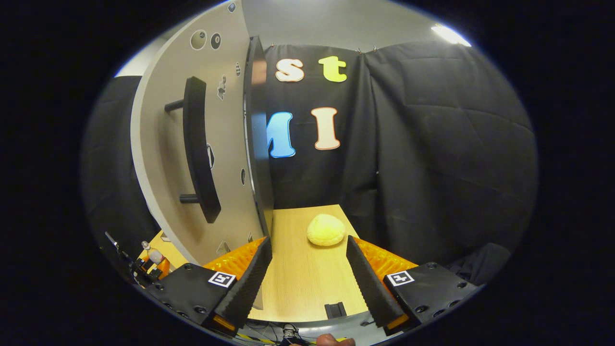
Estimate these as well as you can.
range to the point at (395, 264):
0.083 metres.
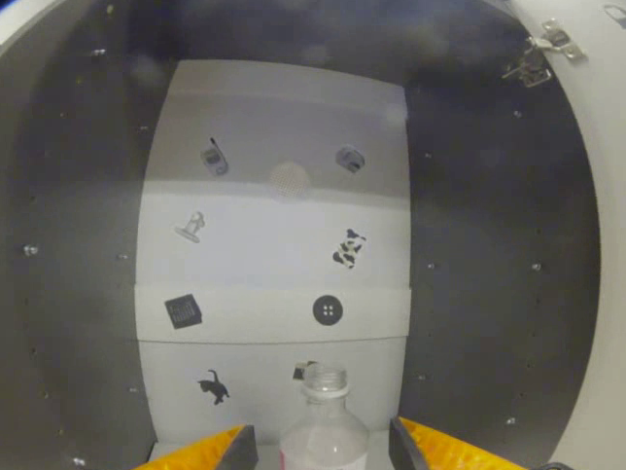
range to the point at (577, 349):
0.153 metres.
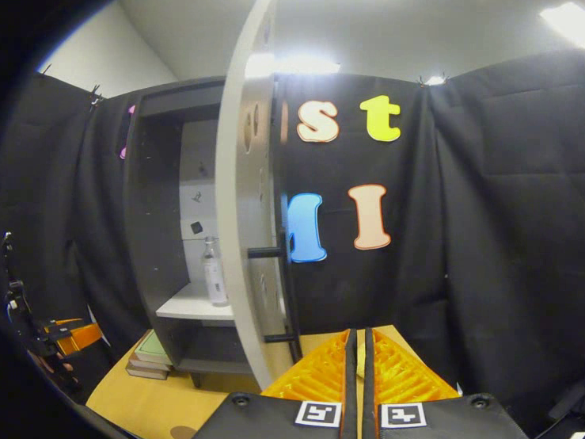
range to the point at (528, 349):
0.468 metres.
